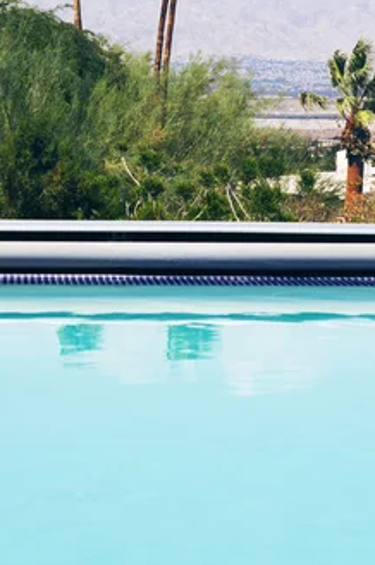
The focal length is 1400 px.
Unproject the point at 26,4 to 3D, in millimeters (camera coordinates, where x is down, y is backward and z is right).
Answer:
(-4920, -24654, -2847)

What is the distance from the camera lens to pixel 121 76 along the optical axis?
25.0 meters

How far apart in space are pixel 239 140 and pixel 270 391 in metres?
18.2

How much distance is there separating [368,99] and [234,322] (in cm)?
3382

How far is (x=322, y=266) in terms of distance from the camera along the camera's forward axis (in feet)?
29.9

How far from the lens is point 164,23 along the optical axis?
133 feet

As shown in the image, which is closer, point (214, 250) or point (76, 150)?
point (214, 250)

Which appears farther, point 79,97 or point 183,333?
point 79,97

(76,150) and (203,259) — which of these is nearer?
(203,259)

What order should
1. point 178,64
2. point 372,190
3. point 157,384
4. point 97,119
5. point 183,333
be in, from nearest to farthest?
point 157,384 < point 183,333 < point 372,190 < point 97,119 < point 178,64

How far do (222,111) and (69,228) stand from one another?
1943 cm

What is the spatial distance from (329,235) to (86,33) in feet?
58.0

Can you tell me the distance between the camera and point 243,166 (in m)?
12.5

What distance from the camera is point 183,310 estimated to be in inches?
344

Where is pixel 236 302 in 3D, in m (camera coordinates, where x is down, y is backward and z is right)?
(0.13, -8.97, 0.31)

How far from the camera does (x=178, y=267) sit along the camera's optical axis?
9.04 meters

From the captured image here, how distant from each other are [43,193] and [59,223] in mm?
2576

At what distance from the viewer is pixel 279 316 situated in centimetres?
870

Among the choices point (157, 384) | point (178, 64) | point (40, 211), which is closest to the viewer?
point (157, 384)

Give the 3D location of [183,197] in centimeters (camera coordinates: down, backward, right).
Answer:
(-78, -1278, -4)

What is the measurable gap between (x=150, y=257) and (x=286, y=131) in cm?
2962

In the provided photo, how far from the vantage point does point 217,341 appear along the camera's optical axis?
7.98m

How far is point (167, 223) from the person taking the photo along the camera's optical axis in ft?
31.2
